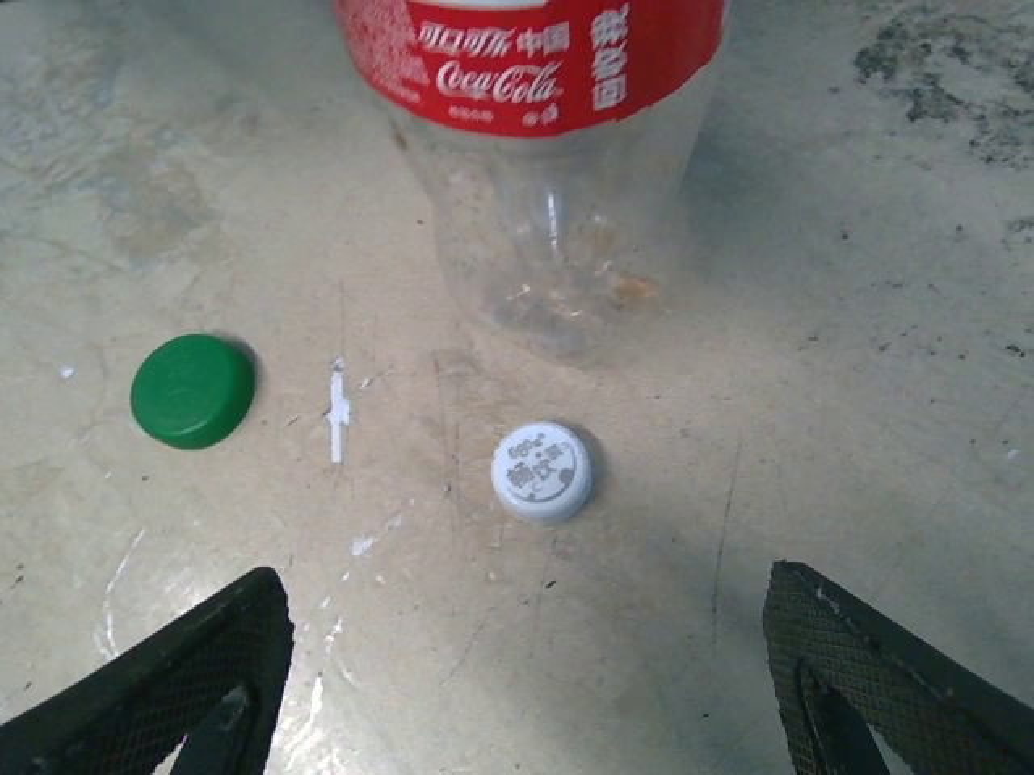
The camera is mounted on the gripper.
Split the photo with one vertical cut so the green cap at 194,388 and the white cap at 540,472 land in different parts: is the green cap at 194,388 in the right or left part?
left
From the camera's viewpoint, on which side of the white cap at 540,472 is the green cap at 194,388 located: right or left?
left
